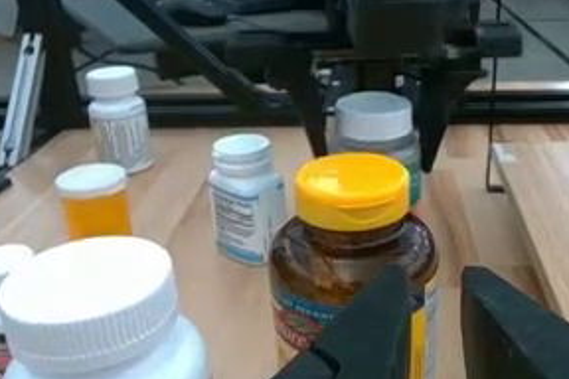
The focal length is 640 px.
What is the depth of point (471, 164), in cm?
62.1
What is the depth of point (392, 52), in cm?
33.1
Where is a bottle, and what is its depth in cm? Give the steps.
Position in the image: (111, 362)
Opposite edges: (6, 331), (196, 331)
Apparent size = 196 - 6 = 190 px
True size ~ 5.7 cm
Distance from the camera = focal length * true size / apparent size = 640 * 5.7 / 190 = 19.2 cm
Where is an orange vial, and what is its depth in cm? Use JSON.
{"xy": [93, 202], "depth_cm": 42.2}
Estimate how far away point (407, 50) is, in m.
0.33
